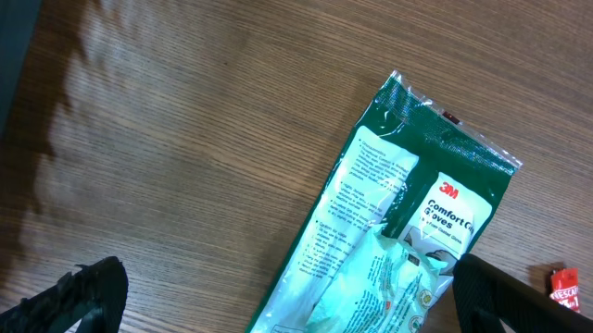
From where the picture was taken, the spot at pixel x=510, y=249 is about 25.8 cm away.
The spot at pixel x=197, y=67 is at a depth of 21.9 cm.
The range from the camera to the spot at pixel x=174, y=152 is 21.9 cm.
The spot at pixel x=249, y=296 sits 23.0 cm from the camera.
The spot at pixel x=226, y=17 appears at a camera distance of 22.0 cm.
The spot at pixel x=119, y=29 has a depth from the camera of 21.1 cm.
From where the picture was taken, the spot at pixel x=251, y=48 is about 22.3 cm away.
